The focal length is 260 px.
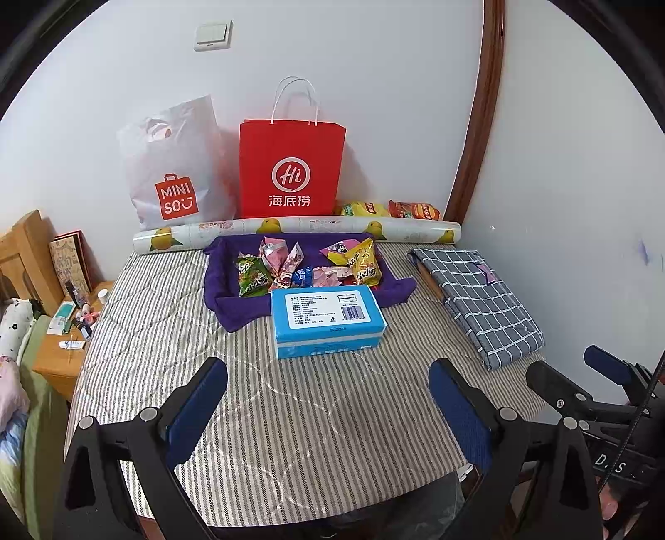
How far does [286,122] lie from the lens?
46.5 cm

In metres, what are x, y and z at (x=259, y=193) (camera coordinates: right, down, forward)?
(-0.154, -0.215, 0.534)

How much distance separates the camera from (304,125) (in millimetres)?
451

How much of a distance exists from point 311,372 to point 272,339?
8.1 cm

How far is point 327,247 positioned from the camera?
0.537 m

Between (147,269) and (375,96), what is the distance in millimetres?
703

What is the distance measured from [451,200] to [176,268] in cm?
87.2

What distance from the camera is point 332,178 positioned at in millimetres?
547

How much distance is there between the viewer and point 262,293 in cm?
43.7

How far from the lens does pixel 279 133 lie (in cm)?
44.9

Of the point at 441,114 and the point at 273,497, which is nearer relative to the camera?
the point at 273,497

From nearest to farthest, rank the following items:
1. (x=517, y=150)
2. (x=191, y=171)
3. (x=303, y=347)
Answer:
(x=303, y=347), (x=191, y=171), (x=517, y=150)

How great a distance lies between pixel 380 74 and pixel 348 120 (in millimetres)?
169

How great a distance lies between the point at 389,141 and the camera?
2.068 ft

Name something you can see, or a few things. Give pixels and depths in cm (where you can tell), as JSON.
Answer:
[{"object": "snacks", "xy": [308, 266]}, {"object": "blue box", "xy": [326, 320], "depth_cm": 34.5}, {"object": "purple cloth tray", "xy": [233, 310], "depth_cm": 37.5}]

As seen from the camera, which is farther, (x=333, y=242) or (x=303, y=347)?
(x=333, y=242)

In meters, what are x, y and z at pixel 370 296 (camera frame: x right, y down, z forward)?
(0.065, 0.012, 0.393)

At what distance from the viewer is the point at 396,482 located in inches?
9.24
